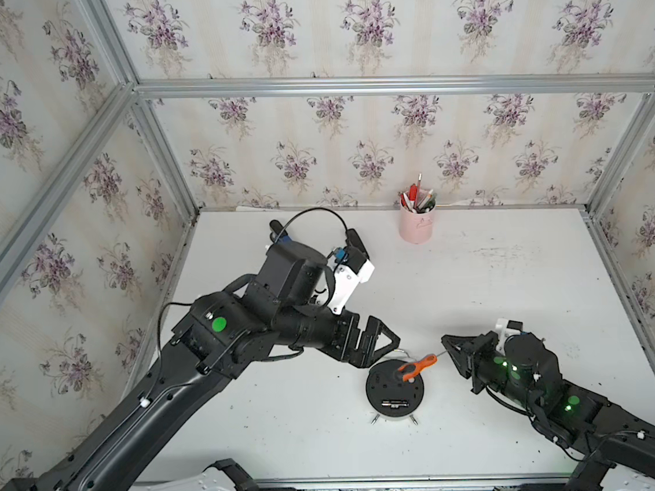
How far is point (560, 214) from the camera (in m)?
1.25
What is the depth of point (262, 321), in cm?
44.3
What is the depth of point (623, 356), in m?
0.95
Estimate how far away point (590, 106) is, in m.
1.04
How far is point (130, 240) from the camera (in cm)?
97.2
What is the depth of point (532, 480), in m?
0.80
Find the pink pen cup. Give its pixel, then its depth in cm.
(416, 219), 108.5 cm
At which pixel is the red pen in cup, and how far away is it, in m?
(413, 189), 1.096 m
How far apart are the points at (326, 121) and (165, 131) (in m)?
0.40
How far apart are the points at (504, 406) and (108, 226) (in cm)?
86.7
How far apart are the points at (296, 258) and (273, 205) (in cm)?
83.1
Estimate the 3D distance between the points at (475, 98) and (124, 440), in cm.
96.1
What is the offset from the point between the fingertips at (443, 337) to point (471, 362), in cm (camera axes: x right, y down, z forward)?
3.1, 2.1, -9.5
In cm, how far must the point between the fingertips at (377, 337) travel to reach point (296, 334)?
16.1
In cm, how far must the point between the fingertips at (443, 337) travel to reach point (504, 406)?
17.2
